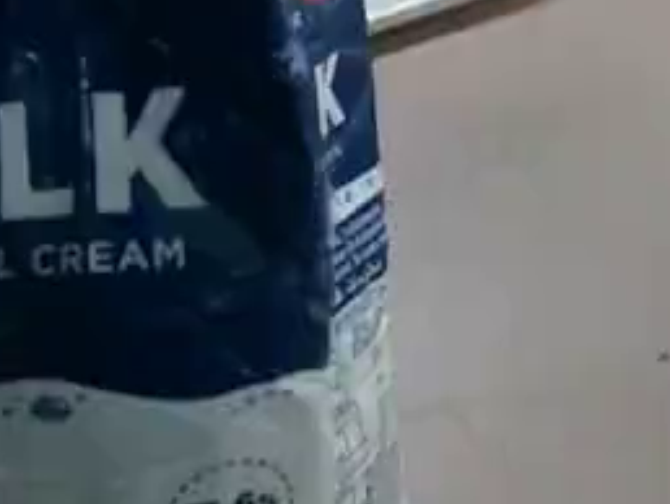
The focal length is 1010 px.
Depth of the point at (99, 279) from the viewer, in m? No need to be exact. 0.08 m
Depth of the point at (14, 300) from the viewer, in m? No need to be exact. 0.08 m
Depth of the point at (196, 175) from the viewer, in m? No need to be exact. 0.08 m
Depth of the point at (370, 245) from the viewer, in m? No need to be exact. 0.14 m
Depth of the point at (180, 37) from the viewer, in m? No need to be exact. 0.08 m
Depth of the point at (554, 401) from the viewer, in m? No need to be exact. 0.33 m
